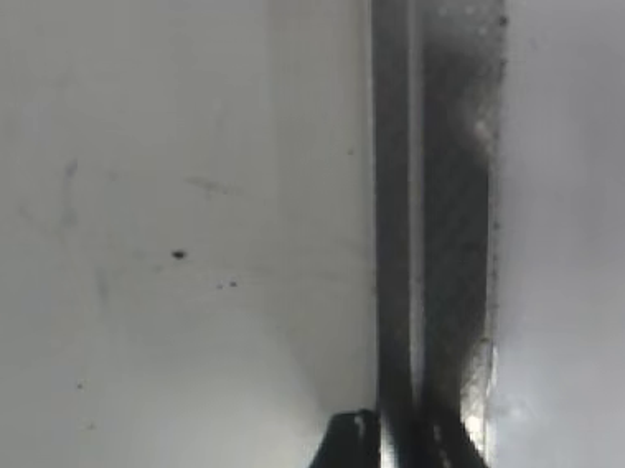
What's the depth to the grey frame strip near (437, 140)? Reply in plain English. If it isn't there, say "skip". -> The range from the camera to the grey frame strip near (437, 140) is 10.6 centimetres.
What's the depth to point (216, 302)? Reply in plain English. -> Seen from the camera, point (216, 302) lies at a depth of 12.2 centimetres.
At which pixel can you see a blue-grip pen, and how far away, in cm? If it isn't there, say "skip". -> skip
